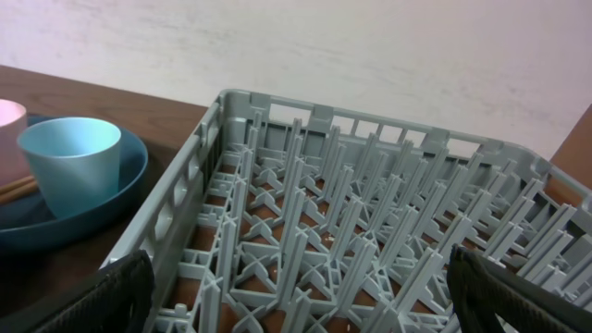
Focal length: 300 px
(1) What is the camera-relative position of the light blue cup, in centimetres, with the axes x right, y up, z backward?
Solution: (-22.5, 2.0, -29.8)
